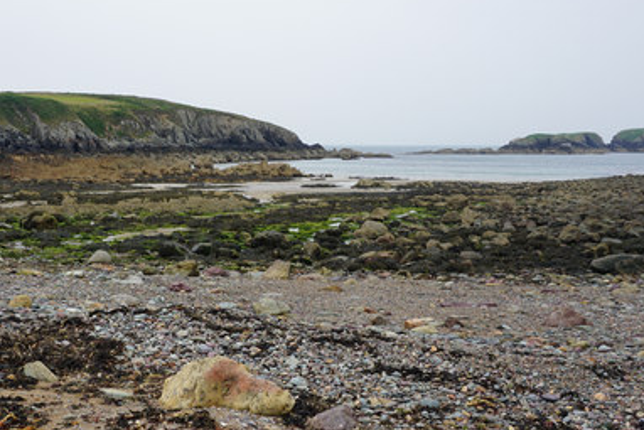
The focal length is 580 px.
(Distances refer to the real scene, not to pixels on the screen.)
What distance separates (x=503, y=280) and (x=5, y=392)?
14.1 m

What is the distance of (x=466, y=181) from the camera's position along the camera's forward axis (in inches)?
2580

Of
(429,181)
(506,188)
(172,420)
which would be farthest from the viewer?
(429,181)

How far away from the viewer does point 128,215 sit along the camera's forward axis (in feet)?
98.9

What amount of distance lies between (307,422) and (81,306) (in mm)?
6429

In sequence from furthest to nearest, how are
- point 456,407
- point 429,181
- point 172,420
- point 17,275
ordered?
point 429,181 → point 17,275 → point 456,407 → point 172,420

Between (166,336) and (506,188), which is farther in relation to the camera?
(506,188)

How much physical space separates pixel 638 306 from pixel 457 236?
33.2 feet

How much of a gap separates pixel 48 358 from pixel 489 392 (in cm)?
645

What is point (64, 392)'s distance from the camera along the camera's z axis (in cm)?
715

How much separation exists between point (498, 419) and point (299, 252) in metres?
14.0

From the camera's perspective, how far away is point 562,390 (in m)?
8.25

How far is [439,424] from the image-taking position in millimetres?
7077

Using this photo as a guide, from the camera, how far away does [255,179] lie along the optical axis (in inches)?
2587

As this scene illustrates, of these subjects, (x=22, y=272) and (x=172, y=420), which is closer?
(x=172, y=420)

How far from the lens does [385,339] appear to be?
1020 cm

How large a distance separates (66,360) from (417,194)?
131 feet

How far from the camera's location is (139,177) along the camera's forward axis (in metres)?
60.8

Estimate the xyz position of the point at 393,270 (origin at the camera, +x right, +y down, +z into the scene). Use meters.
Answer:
(2.21, 1.79, 18.61)

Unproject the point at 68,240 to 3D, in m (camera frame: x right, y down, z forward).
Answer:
(-10.38, 1.02, 22.39)

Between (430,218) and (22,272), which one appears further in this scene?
(430,218)

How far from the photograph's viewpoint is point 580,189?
5033cm

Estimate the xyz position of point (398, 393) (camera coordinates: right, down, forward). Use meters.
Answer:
(1.02, 2.43, 7.84)
